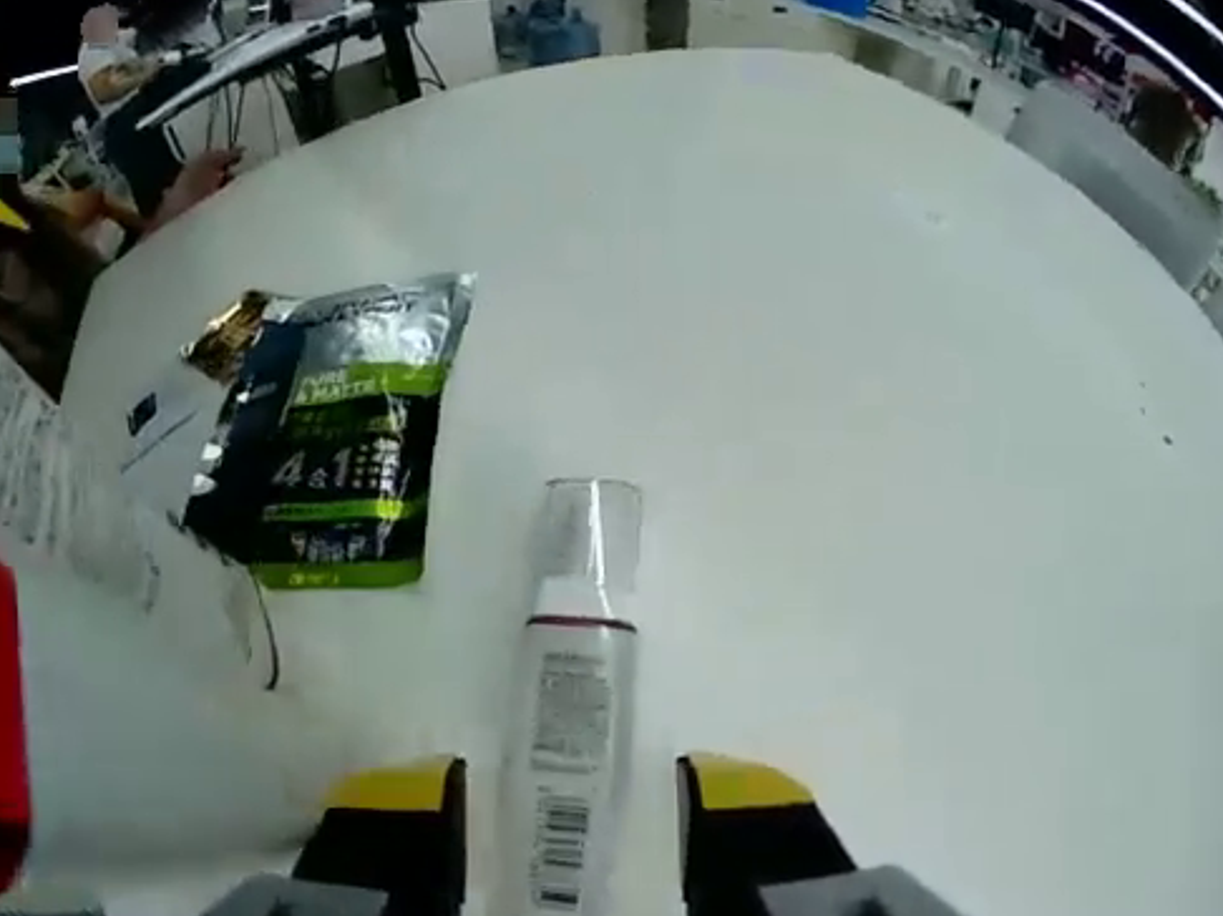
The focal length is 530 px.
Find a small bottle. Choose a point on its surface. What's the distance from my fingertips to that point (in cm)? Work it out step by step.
Where the fingertips would meet: pixel (621, 742), depth ≈ 12.8 cm
Small bottle: pixel (567, 753), depth ≈ 10.7 cm
Forward = object depth - fingertip depth = 10.7 - 12.8 = -2.1 cm
Right of the fingertips ≈ -1.3 cm
Down from the fingertips ≈ -0.6 cm
Straight-line distance = sqrt(forward^2 + right^2 + down^2) = sqrt((-2.1)^2 + (-1.3)^2 + (-0.6)^2) = 2.5 cm
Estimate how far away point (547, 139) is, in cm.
31.9
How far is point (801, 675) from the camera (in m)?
0.14
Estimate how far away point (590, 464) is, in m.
0.18
